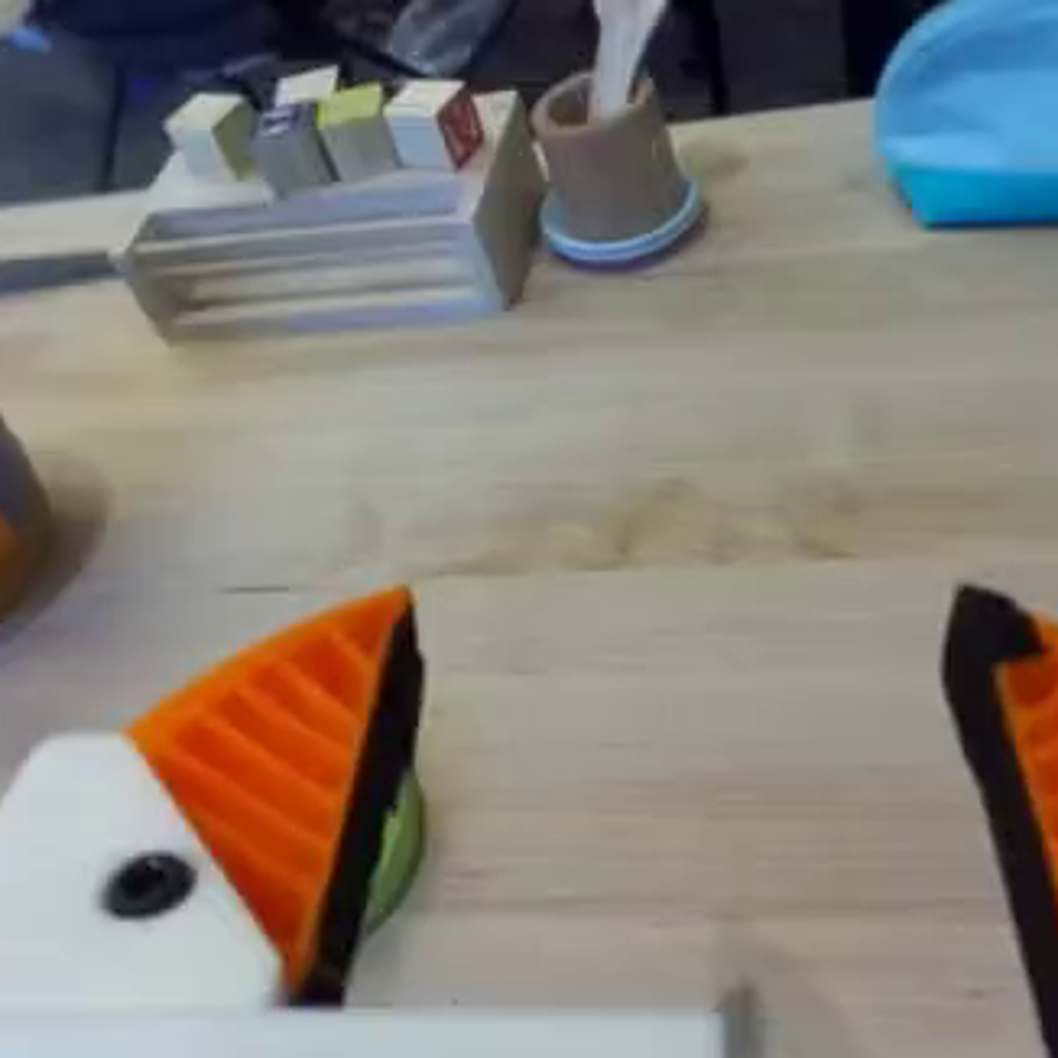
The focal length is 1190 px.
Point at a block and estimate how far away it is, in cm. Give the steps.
Location: (433, 115)
Endpoints: (387, 126), (478, 126)
Span in pixels = 478 - 387 = 91 px
True span ≈ 4.1 cm
Depth = focal length × true span / span in pixels = 1190 × 4.1 / 91 = 53.6 cm
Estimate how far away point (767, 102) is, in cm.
235.0
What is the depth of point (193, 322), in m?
0.59
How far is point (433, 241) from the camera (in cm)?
54.8
